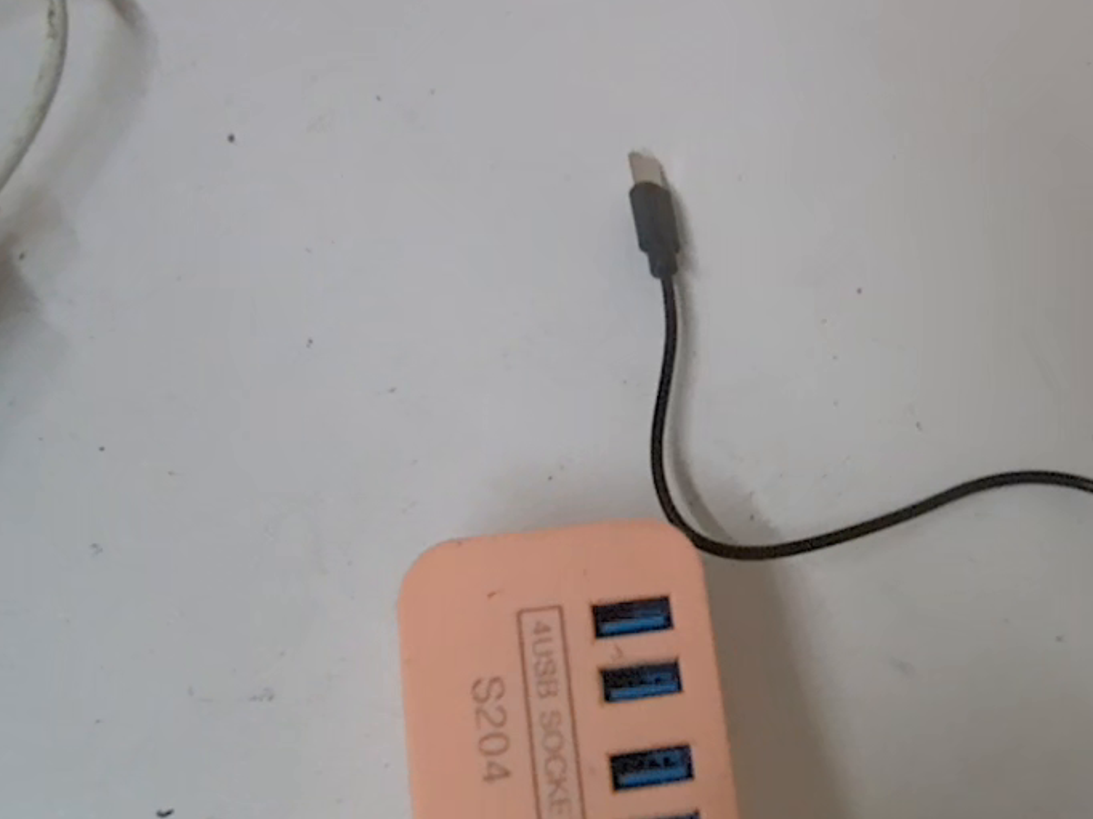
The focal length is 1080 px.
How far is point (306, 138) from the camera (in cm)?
22.0
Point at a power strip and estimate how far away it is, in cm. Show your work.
Pixel: (571, 766)
Edge pixels: (414, 808), (731, 771)
Apparent size = √((731 − 414)² + (808 − 771)²) = 319 px
Physical size ≈ 4.9 cm
Depth = focal length × physical size / apparent size = 1080 × 4.9 / 319 = 16.6 cm
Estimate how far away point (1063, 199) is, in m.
0.24
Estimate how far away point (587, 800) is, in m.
0.16
